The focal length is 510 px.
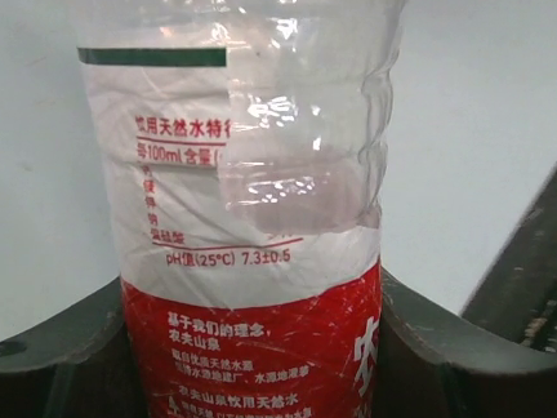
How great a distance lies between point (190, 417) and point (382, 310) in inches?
1.59

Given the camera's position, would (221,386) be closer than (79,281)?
Yes

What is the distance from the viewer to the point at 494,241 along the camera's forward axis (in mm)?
234

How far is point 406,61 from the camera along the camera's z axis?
259 mm

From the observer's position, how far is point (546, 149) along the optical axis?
0.782 ft

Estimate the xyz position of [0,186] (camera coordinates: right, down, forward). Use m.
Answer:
(-0.161, -0.013, 0.286)

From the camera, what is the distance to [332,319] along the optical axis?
7.9cm

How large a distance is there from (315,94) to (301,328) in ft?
0.11

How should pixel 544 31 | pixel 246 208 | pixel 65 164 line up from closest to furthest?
pixel 246 208 → pixel 544 31 → pixel 65 164

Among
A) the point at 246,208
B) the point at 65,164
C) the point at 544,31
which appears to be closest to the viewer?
the point at 246,208

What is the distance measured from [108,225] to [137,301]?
7.82 inches

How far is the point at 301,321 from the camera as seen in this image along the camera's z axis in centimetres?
7.6

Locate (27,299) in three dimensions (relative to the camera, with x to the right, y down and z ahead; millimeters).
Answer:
(-135, 49, 268)

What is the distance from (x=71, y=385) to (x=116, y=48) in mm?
46

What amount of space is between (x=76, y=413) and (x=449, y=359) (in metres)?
0.05

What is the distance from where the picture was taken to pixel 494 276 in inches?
9.10

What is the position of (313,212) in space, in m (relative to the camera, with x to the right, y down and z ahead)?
(0.005, 0.000, 0.072)

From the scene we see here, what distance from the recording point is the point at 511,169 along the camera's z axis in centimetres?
23.9

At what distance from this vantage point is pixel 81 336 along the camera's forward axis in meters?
0.08

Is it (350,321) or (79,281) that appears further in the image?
(79,281)

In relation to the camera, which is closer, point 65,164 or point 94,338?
point 94,338

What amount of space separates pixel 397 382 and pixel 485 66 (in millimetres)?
209

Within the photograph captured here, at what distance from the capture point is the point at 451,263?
0.23 meters
